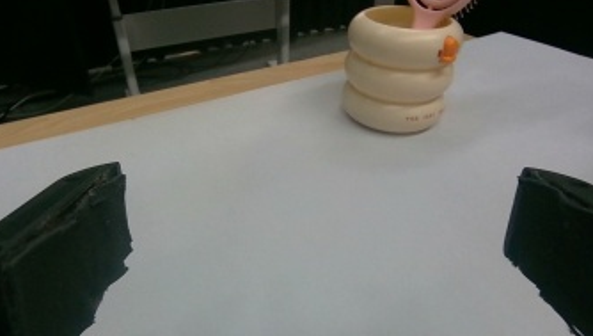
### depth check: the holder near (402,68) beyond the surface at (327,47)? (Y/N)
N.

